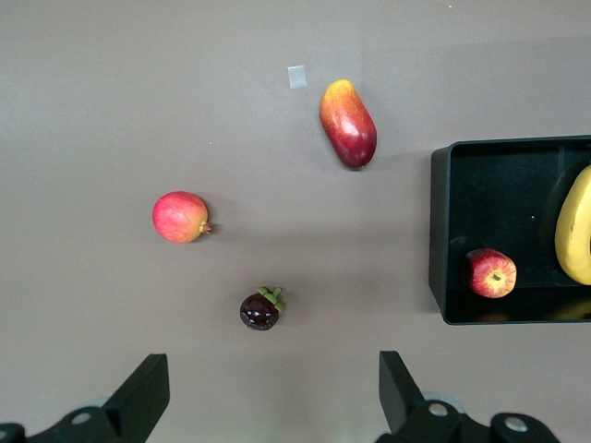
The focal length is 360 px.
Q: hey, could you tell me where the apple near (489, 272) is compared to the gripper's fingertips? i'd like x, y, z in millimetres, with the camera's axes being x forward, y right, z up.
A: (330, 276, -3)
